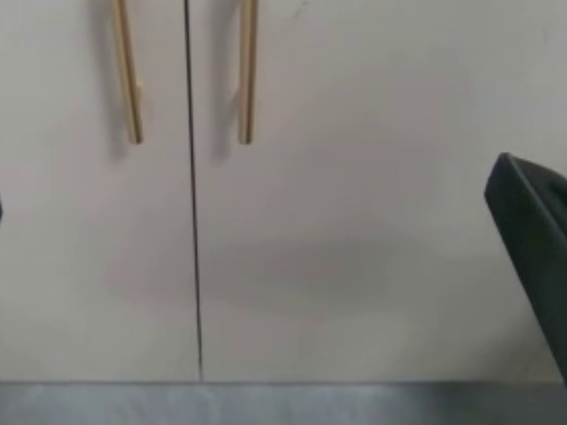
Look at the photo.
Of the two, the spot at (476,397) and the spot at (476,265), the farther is the spot at (476,397).
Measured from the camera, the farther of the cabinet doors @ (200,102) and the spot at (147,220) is the spot at (147,220).
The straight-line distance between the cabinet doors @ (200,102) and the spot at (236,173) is eighty millimetres.
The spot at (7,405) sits eight hundred thirty-eight millimetres from the camera.
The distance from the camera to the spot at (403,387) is nine hundred twenty-two millimetres.
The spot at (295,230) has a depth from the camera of six hundred three millimetres.
